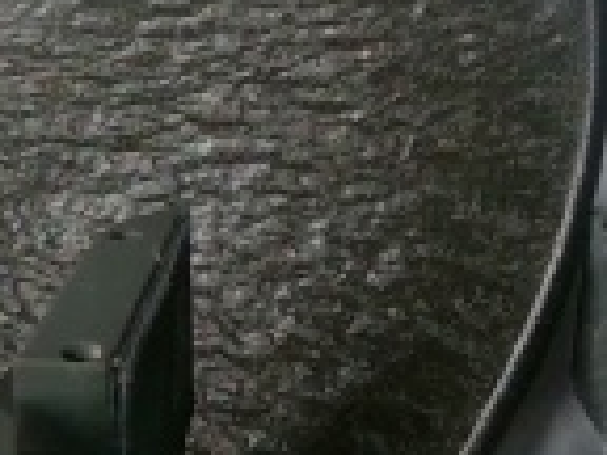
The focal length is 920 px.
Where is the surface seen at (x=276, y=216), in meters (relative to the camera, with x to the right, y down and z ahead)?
(-0.004, -0.001, 0.125)

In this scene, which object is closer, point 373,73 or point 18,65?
point 373,73

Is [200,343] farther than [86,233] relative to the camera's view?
No

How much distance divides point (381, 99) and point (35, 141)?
0.267 feet

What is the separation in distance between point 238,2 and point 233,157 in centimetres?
3.6

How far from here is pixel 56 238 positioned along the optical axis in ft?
0.529

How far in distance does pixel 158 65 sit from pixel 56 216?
33mm

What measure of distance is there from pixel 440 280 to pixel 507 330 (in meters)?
0.011

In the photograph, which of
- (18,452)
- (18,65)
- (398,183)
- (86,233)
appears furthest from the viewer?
(18,65)

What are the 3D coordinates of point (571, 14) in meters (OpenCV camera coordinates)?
(0.029, -0.023, 0.099)

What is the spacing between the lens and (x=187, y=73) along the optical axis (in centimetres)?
16.3

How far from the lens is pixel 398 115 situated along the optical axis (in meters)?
0.118

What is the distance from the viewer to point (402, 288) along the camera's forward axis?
10.1 cm

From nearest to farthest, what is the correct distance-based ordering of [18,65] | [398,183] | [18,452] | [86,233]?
[18,452], [398,183], [86,233], [18,65]

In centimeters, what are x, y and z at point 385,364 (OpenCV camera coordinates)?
(0.9, 1.4, 9.7)

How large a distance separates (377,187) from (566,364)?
0.031 meters

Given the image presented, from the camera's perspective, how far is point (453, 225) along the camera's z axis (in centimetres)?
10.0

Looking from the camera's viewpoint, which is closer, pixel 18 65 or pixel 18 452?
pixel 18 452

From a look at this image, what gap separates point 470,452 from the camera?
8.6 cm

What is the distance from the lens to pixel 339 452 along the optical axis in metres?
0.095

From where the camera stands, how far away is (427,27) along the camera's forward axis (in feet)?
0.398

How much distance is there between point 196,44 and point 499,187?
0.273 ft

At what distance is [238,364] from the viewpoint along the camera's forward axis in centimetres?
11.2
